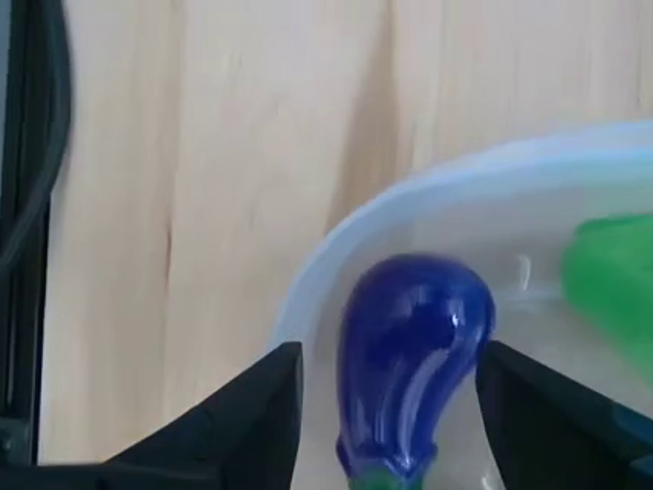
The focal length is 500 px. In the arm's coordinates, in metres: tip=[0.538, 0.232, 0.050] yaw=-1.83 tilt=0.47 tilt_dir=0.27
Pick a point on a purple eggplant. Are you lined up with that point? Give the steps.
Purple eggplant: at (409, 360)
Going straight down, the gripper lands at: (402, 356)
Error right in the picture ≈ 0.002 m
Error up in the picture ≈ 0.000 m
Picture right, in the arm's axes = (cos(yaw), sin(yaw)) = (cos(-1.83), sin(-1.83)) = (-0.256, -0.967)
Picture up, in the arm's axes = (-sin(yaw), cos(yaw)) = (0.967, -0.256)
Move = error right · picture right + error up · picture up = 0.002 · (-0.256, -0.967) + 0.000 · (0.967, -0.256) = (-0.001, -0.002) m
Target = tip + move = (0.538, 0.232) + (-0.001, -0.002) = (0.537, 0.230) m
Distance to move = √((-0.001)² + (-0.002)²) = 0.002 m
Lined up (within 0.02 m)? 0.002 < 0.02, so yes
